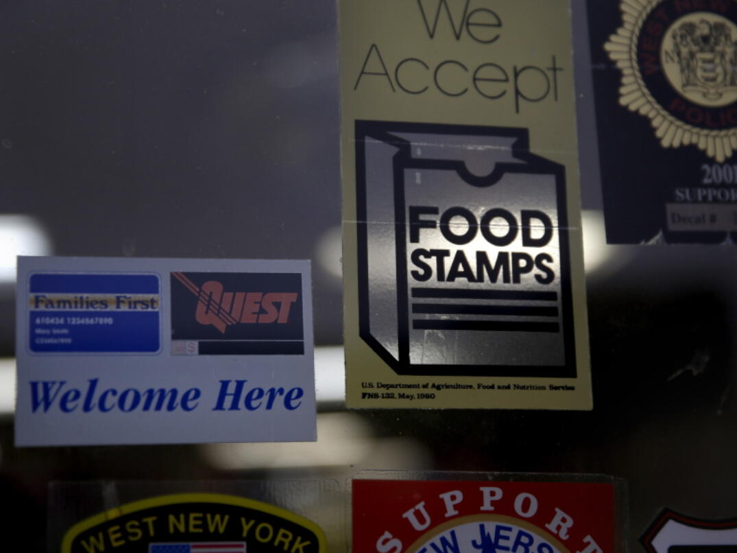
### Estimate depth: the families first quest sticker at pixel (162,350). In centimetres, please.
67.0

